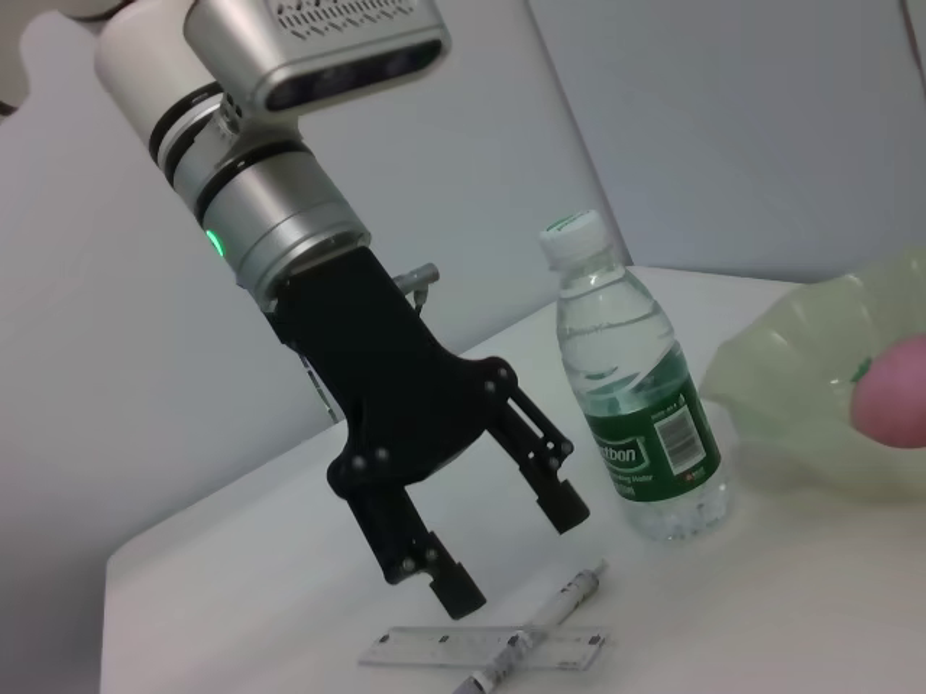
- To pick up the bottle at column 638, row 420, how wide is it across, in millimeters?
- About 58 mm
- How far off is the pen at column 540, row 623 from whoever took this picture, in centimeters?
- About 43.6 cm
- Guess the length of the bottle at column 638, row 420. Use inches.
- About 7.0 in
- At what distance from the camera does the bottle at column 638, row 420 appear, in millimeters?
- About 437 mm
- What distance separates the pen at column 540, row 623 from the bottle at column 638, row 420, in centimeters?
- About 11.2 cm
